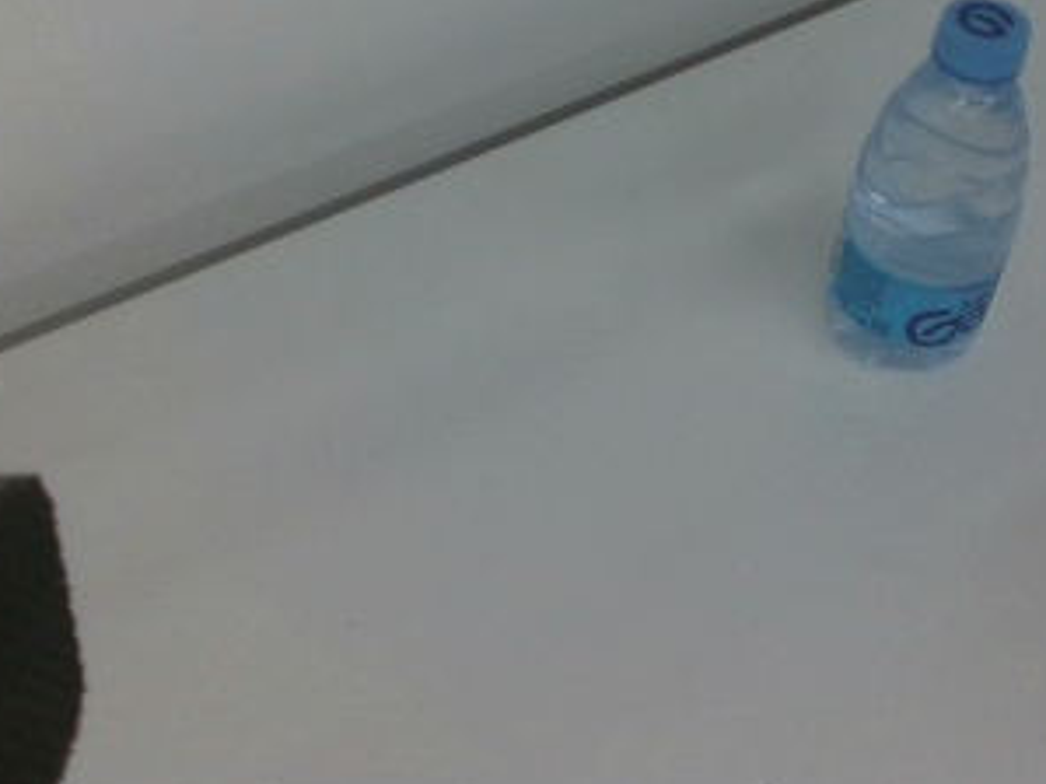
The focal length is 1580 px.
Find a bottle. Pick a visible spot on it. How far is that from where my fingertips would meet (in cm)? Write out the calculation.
Where the fingertips would meet: at (684, 564), depth ≈ 11.9 cm
Bottle: at (935, 229), depth ≈ 57.8 cm
Forward = object depth - fingertip depth = 57.8 - 11.9 = 45.9 cm
Right of the fingertips ≈ 10.6 cm
Down from the fingertips ≈ -1.2 cm
Straight-line distance = √(forward² + right² + down²) = √(45.9² + 10.6² + (-1.2)²) = 47.1 cm
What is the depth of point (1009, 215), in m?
0.578
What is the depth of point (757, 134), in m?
0.729
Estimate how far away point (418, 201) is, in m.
0.693
